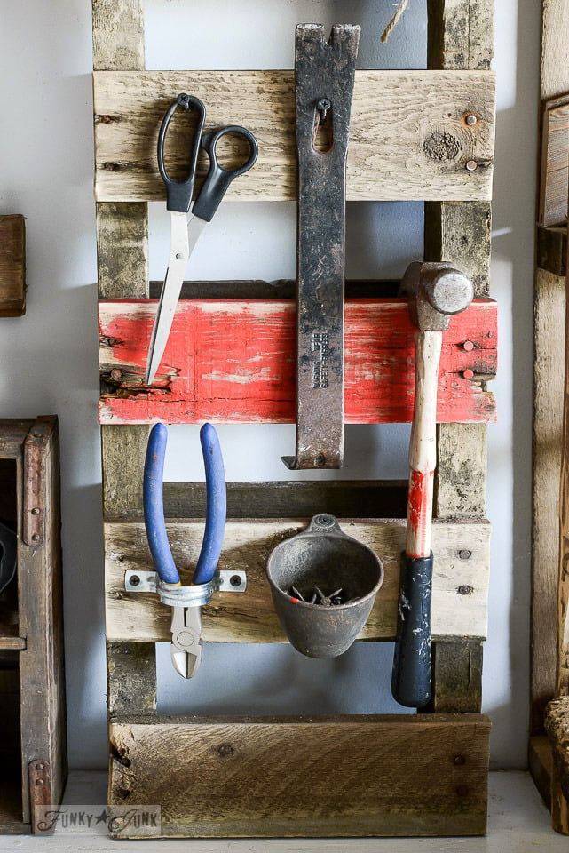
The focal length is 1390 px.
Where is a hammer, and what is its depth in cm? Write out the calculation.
Pixel: (416, 558)
Opposite edges: (409, 704), (434, 263)
Size in the image = √((434 − 409)² + (704 − 263)²) = 442 px
Real size ≈ 32.4 cm
Distance from the camera = focal length × real size / size in the image = 1390 × 32.4 / 442 = 101.9 cm
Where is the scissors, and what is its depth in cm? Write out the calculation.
Pixel: (182, 207)
Opposite edges: (150, 383), (203, 106)
Size in the image = √((203 − 150)² + (383 − 106)²) = 282 px
Real size ≈ 20.1 cm
Distance from the camera = focal length × real size / size in the image = 1390 × 20.1 / 282 = 99.1 cm
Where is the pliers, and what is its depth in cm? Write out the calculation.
Pixel: (162, 551)
Opposite edges: (162, 425), (187, 677)
Size in the image = √((187 − 162)² + (677 − 425)²) = 253 px
Real size ≈ 18.3 cm
Distance from the camera = focal length × real size / size in the image = 1390 × 18.3 / 253 = 100.5 cm
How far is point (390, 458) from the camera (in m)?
1.16
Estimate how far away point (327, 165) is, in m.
0.99
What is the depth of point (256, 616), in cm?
106.6
